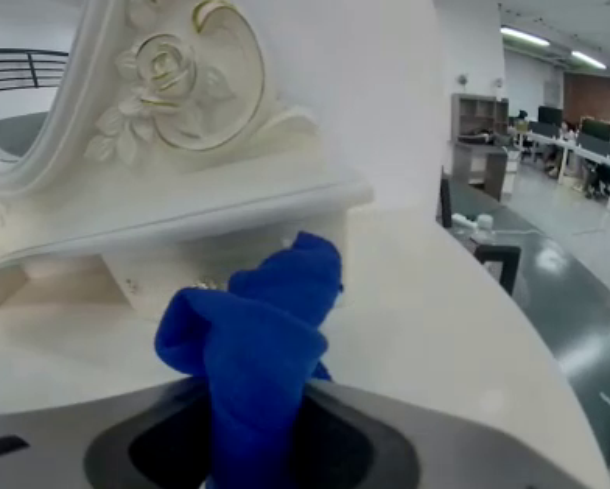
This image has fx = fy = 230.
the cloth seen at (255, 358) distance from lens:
3 in.
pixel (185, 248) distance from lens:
5 in.
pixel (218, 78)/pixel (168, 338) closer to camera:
Pixel (168, 338).
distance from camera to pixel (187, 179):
8 in.
